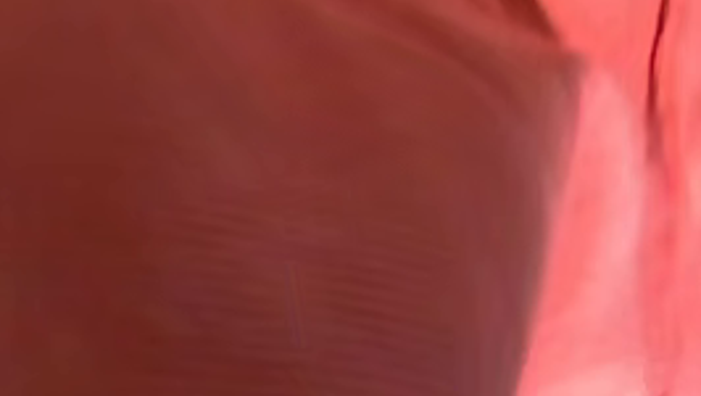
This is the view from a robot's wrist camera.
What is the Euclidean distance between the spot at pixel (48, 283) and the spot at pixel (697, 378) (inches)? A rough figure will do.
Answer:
6 inches
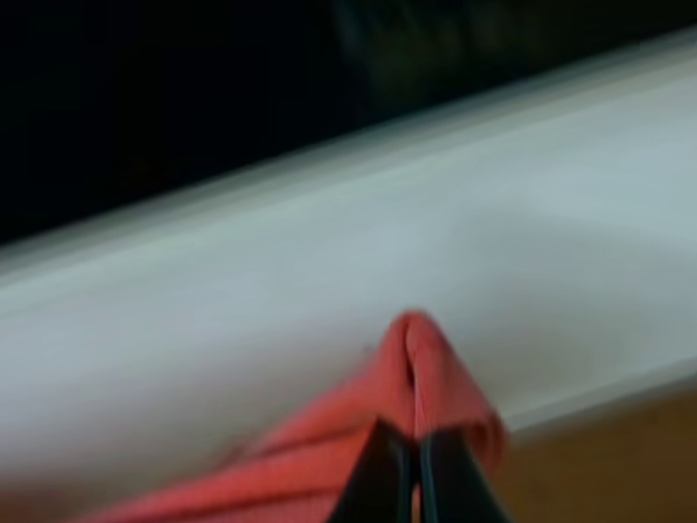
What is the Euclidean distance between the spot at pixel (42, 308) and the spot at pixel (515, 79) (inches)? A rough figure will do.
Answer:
16 inches
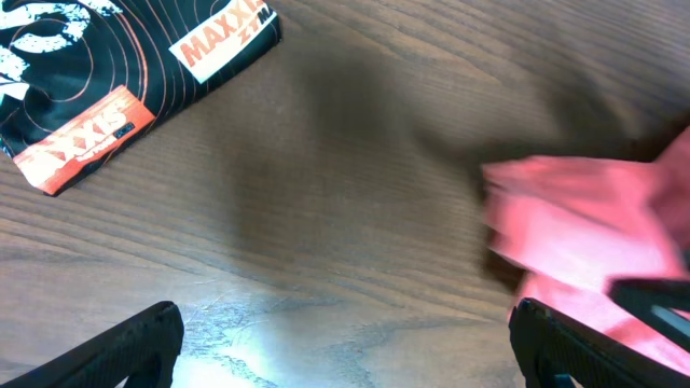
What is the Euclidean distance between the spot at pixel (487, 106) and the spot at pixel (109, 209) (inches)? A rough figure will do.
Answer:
11 inches
